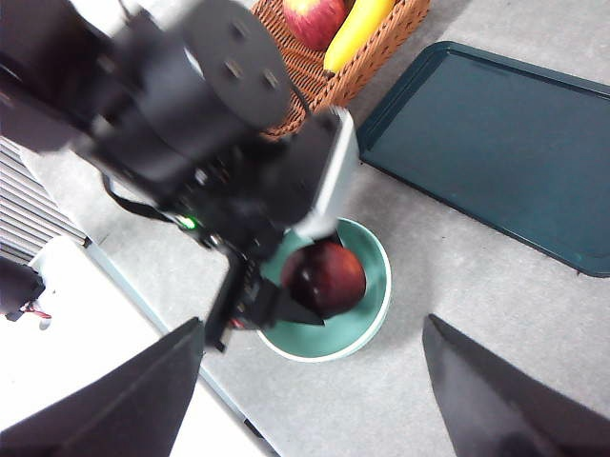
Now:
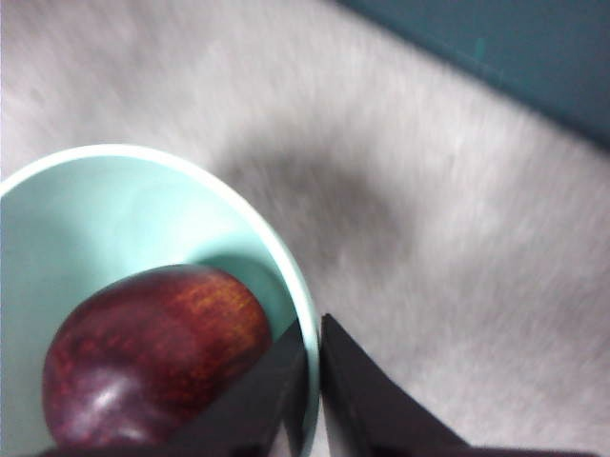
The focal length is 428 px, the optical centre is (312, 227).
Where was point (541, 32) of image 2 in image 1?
[479, 189]
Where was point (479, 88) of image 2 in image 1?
[455, 209]
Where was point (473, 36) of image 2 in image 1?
[451, 189]
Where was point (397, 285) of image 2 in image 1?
[419, 286]
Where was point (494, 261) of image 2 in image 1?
[460, 276]
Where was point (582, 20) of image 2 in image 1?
[495, 185]
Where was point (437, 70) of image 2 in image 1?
[437, 202]
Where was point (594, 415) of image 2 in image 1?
[504, 340]
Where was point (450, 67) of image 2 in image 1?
[443, 200]
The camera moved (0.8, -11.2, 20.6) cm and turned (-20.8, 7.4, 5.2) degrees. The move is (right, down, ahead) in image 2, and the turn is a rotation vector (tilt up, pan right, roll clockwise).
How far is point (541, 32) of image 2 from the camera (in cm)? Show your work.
Match in image 1: (479, 189)
Lens distortion: small
Corrected for the turn = (479, 189) rotated by (20.8, -7.4, -5.2) degrees = (420, 11)
Disparity in x = 420 − 541 = -121 px
Pixels from centre = 420 − 312 = 108 px
Depth = (focal length × move right − pixels from centre × move ahead) / disparity = (428 × 0.8 − 108 × 20.6) / (-121) = (342.4 − 2224.8) / (-121) = -1882.4 / (-121) = 15.6 cm
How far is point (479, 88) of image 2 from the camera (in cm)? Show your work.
Match in image 1: (455, 209)
Lens distortion: small
Corrected for the turn = (455, 209) rotated by (20.8, -7.4, -5.2) degrees = (396, 36)
Disparity in x = 396 − 479 = -83 px
Pixels from centre = 396 − 312 = 84 px
Depth = (focal length × move right − pixels from centre × move ahead) / disparity = (428 × 0.8 − 84 × 20.6) / (-83) = (342.4 − 1730.4) / (-83) = -1388 / (-83) = 16.7 cm
